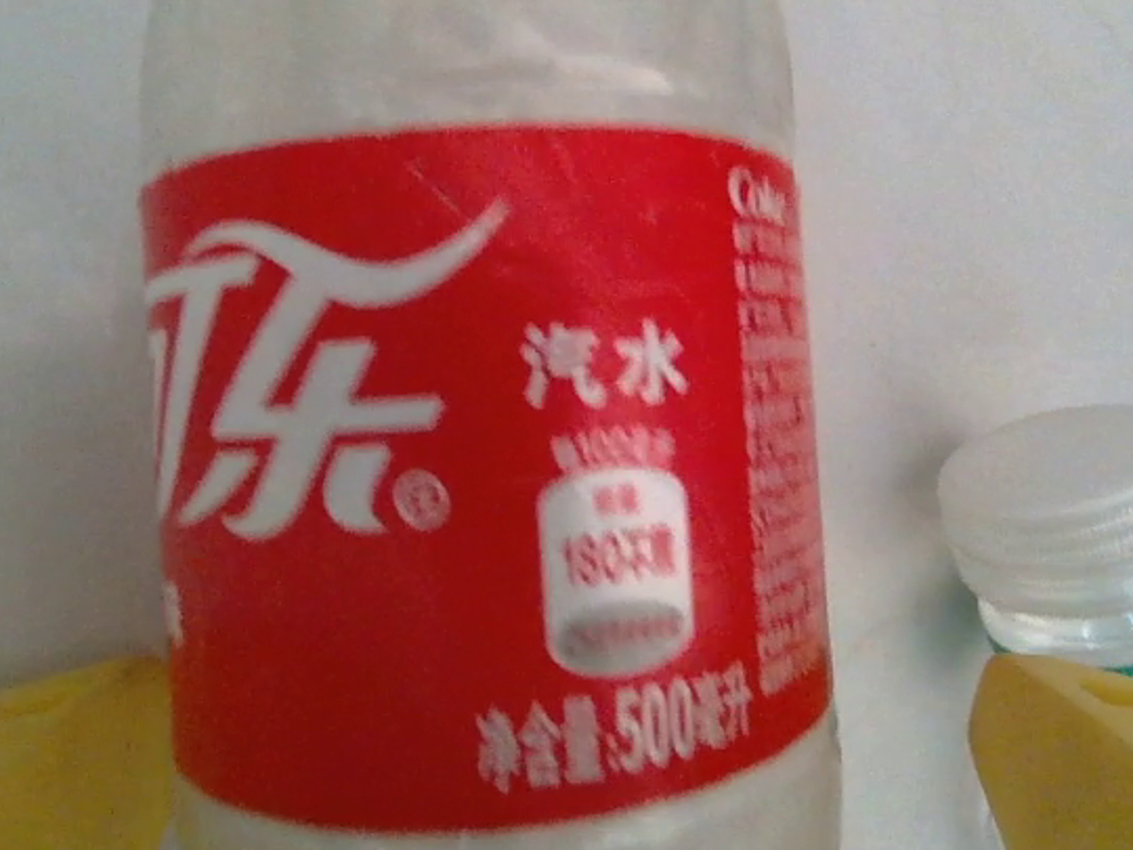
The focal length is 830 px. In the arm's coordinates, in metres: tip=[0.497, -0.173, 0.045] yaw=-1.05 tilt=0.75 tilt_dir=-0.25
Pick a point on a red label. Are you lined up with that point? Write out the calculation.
Red label: pixel (489, 500)
Going straight down, the gripper lands at: (573, 700)
Offset right in the image ~ -0.024 m
Offset up in the image ~ 0.025 m
Image right, in the arm's axes = (cos(yaw), sin(yaw)) = (cos(-1.05), sin(-1.05)) = (0.498, -0.867)
Image up, in the arm's axes = (-sin(yaw), cos(yaw)) = (0.867, 0.498)
Move = offset right * image right + offset up * image up = -0.024 * (0.498, -0.867) + 0.025 * (0.867, 0.498) = (0.010, 0.033) m
Target = tip + move = (0.497, -0.173) + (0.010, 0.033) = (0.507, -0.140) m
Length of the move = sqrt(0.010**2 + 0.033**2) = 0.034 m
Lined up (within 0.02 m)? 0.034 >= 0.02, so no
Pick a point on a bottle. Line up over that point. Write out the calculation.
Bottle: pixel (481, 347)
Going straight down, the gripper lands at: (573, 700)
Offset right in the image ~ -0.024 m
Offset up in the image ~ 0.036 m
Image right, in the arm's axes = (cos(yaw), sin(yaw)) = (cos(-1.05), sin(-1.05)) = (0.498, -0.867)
Image up, in the arm's axes = (-sin(yaw), cos(yaw)) = (0.867, 0.498)
Move = offset right * image right + offset up * image up = -0.024 * (0.498, -0.867) + 0.036 * (0.867, 0.498) = (0.019, 0.039) m
Target = tip + move = (0.497, -0.173) + (0.019, 0.039) = (0.516, -0.134) m
Length of the move = sqrt(0.019**2 + 0.039**2) = 0.043 m
Lined up already (within 0.02 m)? 0.043 >= 0.02, so no
